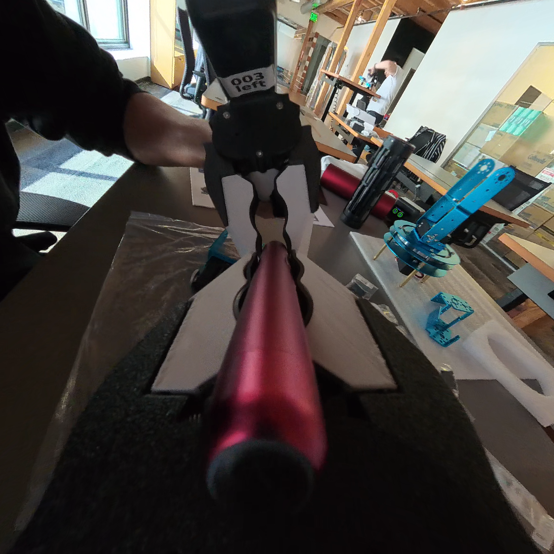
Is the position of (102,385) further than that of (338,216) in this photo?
No

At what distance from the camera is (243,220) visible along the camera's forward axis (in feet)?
0.601

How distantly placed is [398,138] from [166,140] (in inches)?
15.56

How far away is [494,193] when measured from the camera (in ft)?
1.027

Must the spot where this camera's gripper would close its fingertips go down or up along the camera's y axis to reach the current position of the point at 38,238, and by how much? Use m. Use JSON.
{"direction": "up", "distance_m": 0.050}

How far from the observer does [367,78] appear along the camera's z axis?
435.9cm

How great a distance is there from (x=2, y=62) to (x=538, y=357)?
2.666 ft

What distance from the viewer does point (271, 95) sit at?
187 mm

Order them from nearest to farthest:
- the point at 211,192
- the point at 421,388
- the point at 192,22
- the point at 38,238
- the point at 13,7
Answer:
the point at 421,388 < the point at 192,22 < the point at 211,192 < the point at 13,7 < the point at 38,238

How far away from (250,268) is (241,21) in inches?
4.83

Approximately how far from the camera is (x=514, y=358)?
1.200 feet

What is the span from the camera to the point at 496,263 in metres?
3.306

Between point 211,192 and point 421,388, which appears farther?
point 211,192

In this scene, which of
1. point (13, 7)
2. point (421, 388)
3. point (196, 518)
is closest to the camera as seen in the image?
point (196, 518)

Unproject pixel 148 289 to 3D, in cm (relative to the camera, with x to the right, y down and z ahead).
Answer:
(-13.3, 1.3, 24.0)

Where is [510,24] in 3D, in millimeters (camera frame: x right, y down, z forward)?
(3771, -4083, 3752)

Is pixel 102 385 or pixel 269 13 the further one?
pixel 269 13

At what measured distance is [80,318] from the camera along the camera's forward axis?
198 millimetres

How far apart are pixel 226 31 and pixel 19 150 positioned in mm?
2307

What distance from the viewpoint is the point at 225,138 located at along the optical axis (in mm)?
187

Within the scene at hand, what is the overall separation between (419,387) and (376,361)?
1.2 centimetres

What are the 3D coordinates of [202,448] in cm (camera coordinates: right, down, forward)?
(-1.5, 3.5, 4.8)

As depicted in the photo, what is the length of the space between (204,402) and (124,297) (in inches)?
8.20

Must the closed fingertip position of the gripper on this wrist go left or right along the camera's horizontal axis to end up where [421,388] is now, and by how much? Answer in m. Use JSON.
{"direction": "right", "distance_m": 0.040}

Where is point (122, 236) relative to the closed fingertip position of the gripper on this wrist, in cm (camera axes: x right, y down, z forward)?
(-18.5, -3.4, 12.7)

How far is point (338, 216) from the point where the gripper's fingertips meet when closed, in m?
0.437

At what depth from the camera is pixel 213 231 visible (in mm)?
344
